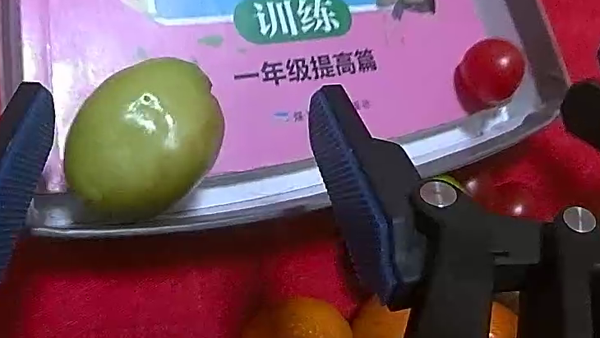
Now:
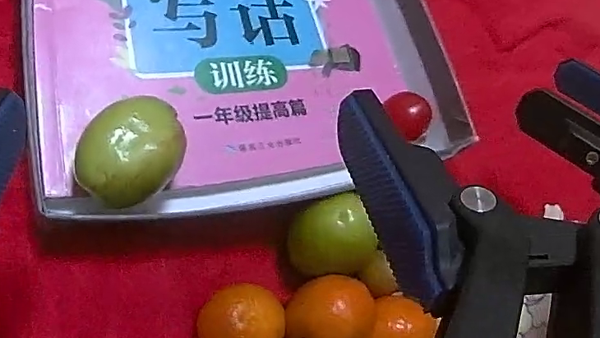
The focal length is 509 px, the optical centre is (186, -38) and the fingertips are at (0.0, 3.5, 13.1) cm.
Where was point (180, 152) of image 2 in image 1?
[213, 135]
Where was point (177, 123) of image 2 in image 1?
[208, 96]
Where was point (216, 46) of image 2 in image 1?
out of view
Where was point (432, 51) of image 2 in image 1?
out of view
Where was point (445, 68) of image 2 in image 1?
[535, 11]
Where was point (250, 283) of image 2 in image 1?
[307, 296]
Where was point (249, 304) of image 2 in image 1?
[307, 328]
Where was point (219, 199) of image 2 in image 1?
[269, 185]
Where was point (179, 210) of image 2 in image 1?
[213, 209]
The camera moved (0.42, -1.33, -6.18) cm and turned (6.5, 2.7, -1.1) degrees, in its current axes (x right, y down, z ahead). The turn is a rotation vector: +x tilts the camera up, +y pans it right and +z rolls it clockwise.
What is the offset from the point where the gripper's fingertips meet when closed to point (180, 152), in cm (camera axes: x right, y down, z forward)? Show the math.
In image 1: (213, 135)
Lens distortion: too large to triangulate
Depth ≈ 19.2 cm
Right of the camera ≈ -0.2 cm
Down from the camera ≈ 7.6 cm
Offset = (right, down, depth) - fingertips = (-0.2, 7.6, 19.2) - (0.0, 3.5, 13.1) = (-0.2, 4.1, 6.1) cm
Between the fingers? no
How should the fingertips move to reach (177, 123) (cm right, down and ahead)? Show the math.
In image 1: (208, 96)
Lens distortion: too large to triangulate
Depth ≈ 19.7 cm
Right of the camera ≈ -0.4 cm
Down from the camera ≈ 6.5 cm
Offset = (right, down, depth) - fingertips = (-0.4, 6.5, 19.7) - (0.0, 3.5, 13.1) = (-0.4, 3.0, 6.6) cm
Between the fingers? no
